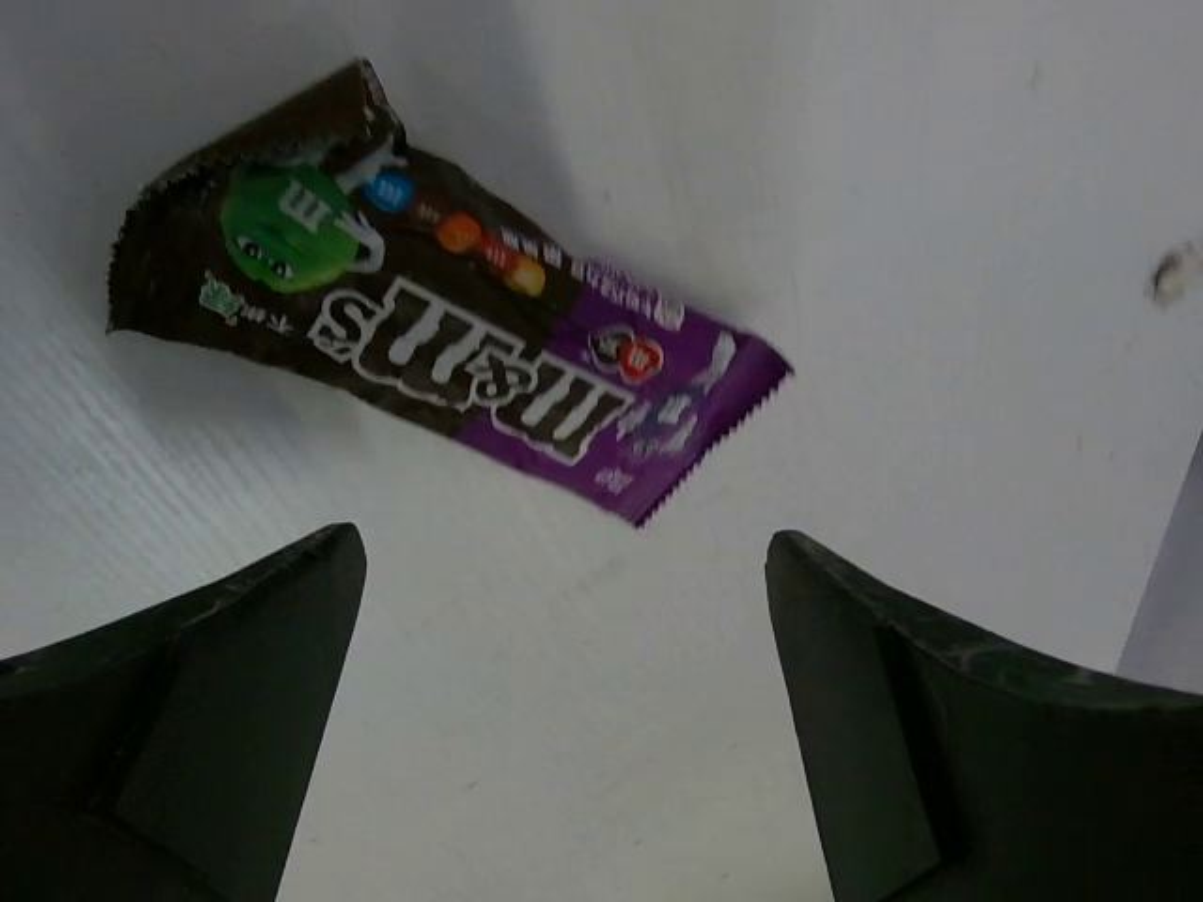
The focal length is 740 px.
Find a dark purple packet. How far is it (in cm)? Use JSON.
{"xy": [314, 248], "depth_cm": 12.2}
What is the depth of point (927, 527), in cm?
28.3
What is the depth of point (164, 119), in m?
0.12
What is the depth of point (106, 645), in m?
0.08
